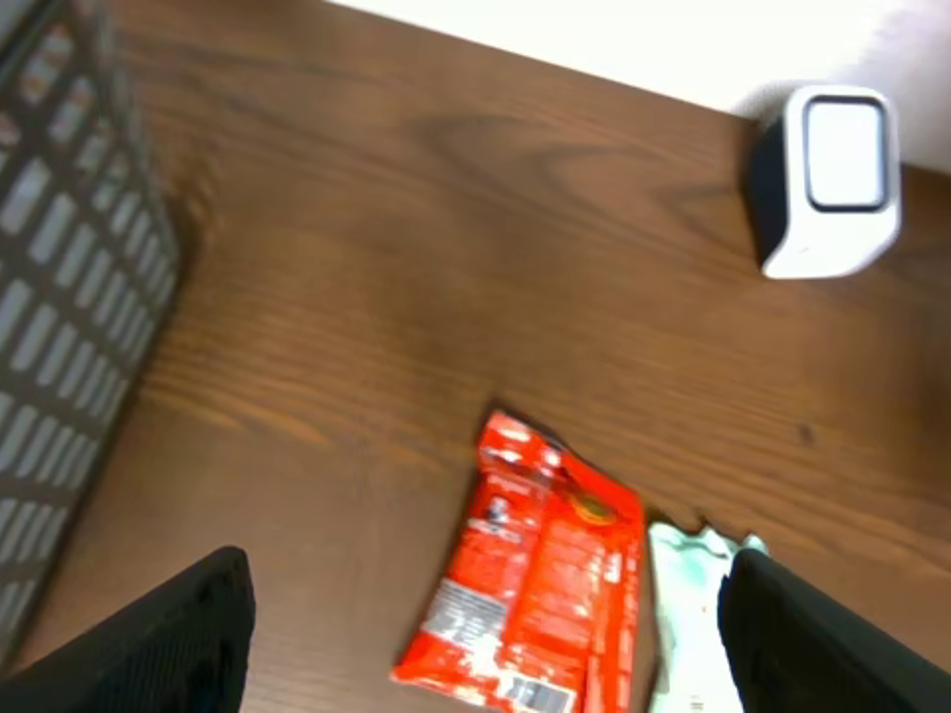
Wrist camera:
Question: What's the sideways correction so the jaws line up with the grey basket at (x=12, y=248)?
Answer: 15.4 centimeters to the left

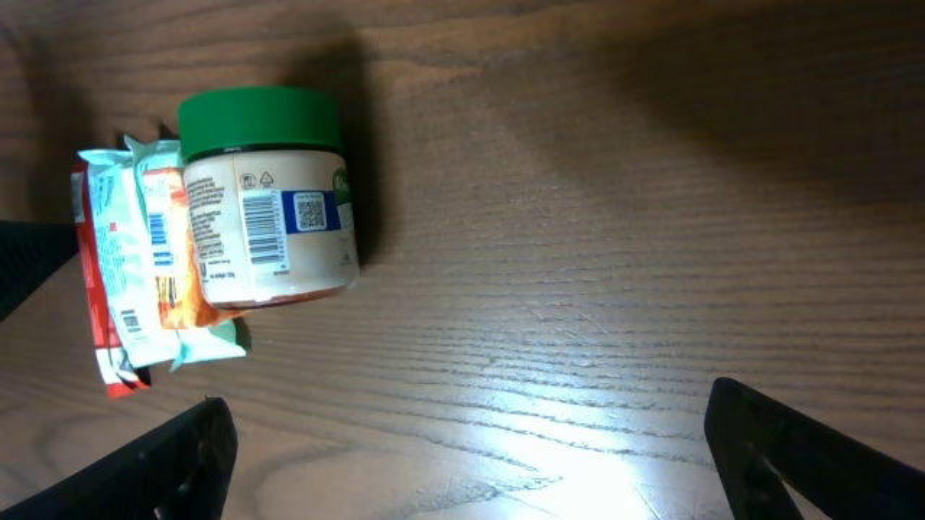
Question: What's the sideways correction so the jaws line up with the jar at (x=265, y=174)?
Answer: 7.5 centimeters to the left

